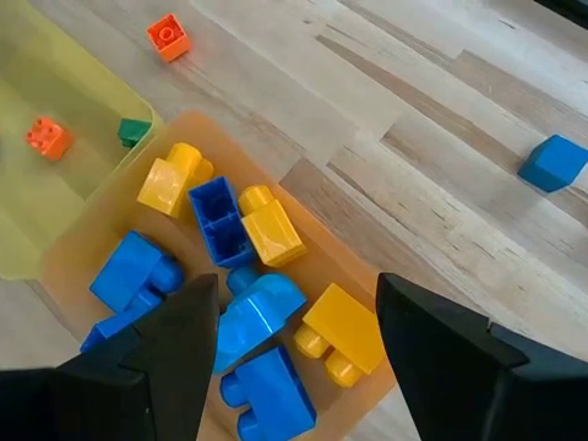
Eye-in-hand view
Say the depth of pixel (408, 114).
36.2cm

Would you say pixel (50, 162) sits under 60cm away from the camera? (yes/no)
yes

Is pixel (28, 125) less than 80cm from the camera? (yes/no)
yes

Judge whether pixel (157, 156) lies more than 50cm away from the camera. (yes/no)
no

Determine the distance from pixel (366, 268) to pixel (408, 114).
14.4cm

